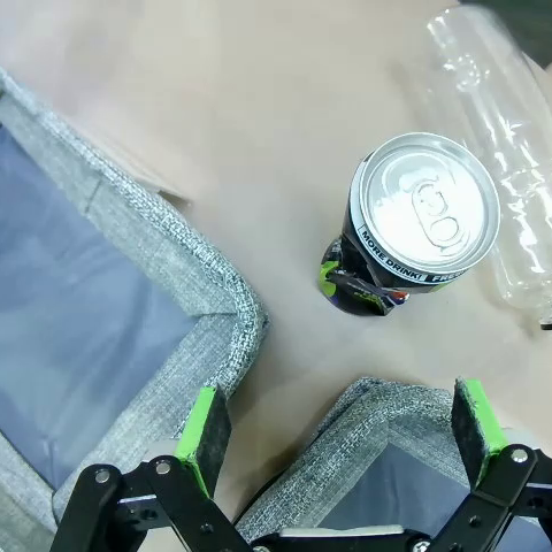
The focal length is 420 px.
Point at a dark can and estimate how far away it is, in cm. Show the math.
Position in the image: (422, 219)
Opposite edges: (347, 205), (483, 257)
Apparent size = sqrt((483 - 347)^2 + (257 - 205)^2) = 146 px
True size: about 5.2 cm
Distance from the camera = focal length * true size / apparent size = 420 * 5.2 / 146 = 15.0 cm
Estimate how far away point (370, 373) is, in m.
0.259
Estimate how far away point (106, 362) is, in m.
0.229
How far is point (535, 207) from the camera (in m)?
0.226
